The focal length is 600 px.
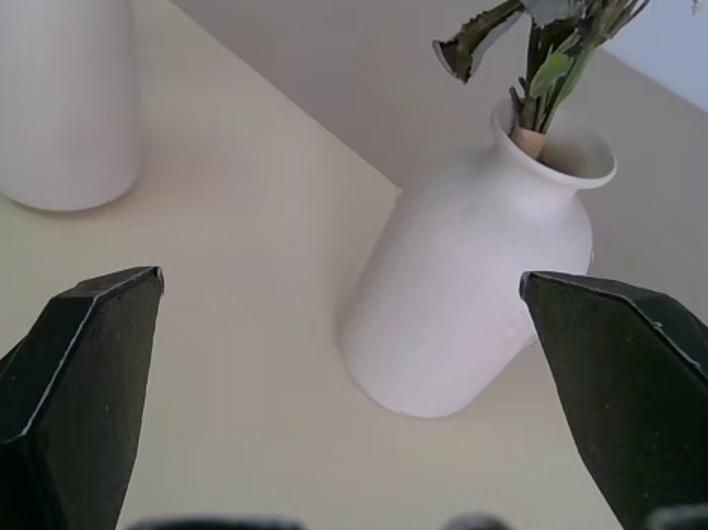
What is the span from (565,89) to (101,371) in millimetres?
191

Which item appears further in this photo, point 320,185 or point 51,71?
point 320,185

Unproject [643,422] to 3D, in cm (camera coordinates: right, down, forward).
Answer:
(3.5, 1.9, 7.8)

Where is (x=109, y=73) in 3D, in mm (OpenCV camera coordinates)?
(-112, -88, 257)

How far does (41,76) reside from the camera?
0.784 feet

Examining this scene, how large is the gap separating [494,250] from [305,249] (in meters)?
0.142

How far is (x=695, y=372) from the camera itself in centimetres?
7.0

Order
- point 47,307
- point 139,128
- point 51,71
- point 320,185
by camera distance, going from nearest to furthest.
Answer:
point 47,307, point 51,71, point 139,128, point 320,185

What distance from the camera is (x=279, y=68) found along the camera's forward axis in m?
0.458

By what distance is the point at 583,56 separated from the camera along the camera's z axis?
0.192m

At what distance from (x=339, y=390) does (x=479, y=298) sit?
89 mm

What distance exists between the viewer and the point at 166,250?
0.999 ft

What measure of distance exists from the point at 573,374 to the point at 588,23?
0.128m

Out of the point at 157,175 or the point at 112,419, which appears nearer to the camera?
the point at 112,419

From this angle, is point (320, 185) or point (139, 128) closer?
point (139, 128)

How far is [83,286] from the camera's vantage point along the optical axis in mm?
82

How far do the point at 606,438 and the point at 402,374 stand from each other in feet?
0.616

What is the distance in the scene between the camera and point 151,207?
0.320 m

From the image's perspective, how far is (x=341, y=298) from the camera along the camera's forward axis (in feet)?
1.060

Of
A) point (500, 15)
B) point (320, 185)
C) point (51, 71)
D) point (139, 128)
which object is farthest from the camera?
point (320, 185)

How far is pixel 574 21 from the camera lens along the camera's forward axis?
181 millimetres

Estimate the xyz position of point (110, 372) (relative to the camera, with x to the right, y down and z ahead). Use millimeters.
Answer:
(-32, 14, 76)

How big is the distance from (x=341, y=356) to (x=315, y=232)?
85mm
